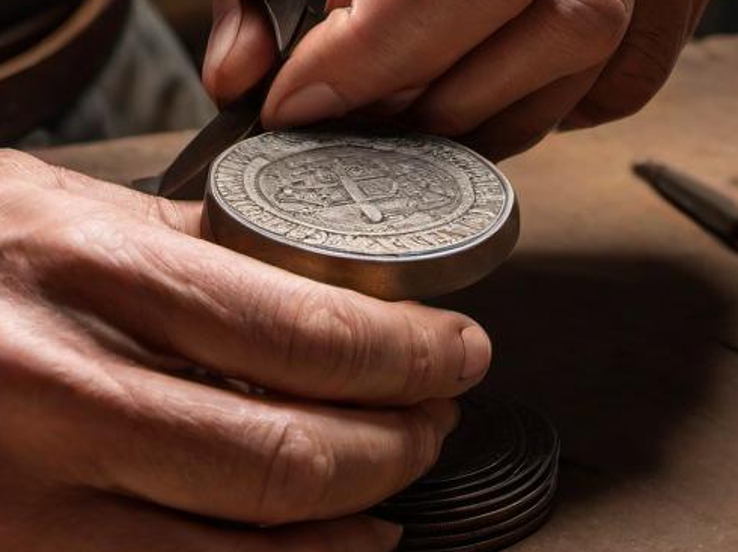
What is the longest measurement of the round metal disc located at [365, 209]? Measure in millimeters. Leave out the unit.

62

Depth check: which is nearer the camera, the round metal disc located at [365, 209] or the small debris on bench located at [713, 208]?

round metal disc

